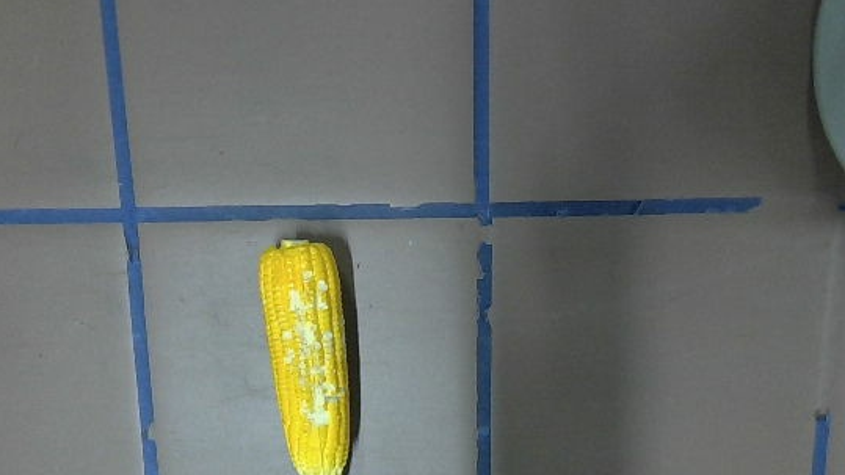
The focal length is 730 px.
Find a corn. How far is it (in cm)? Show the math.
Position in the image: (300, 281)
Endpoints: (274, 379), (347, 369)
Span in pixels = √((347 - 274)² + (379 - 369)²) = 74 px
Physical span ≈ 4.7 cm
Distance = focal length · physical span / span in pixels = 730 · 4.7 / 74 = 46.4 cm
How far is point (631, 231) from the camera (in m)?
0.484
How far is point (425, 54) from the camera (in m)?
0.463
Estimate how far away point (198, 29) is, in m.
0.461
